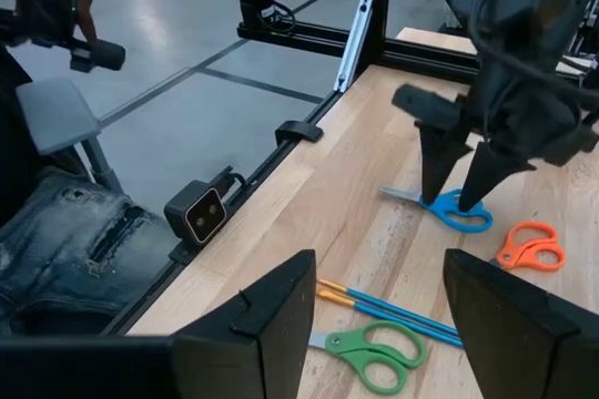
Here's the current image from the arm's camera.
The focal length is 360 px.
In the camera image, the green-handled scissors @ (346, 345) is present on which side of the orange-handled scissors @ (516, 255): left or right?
left
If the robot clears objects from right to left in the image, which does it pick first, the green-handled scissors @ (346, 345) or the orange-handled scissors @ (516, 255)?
the orange-handled scissors
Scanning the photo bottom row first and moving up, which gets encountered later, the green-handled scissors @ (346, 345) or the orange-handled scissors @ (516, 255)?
the orange-handled scissors
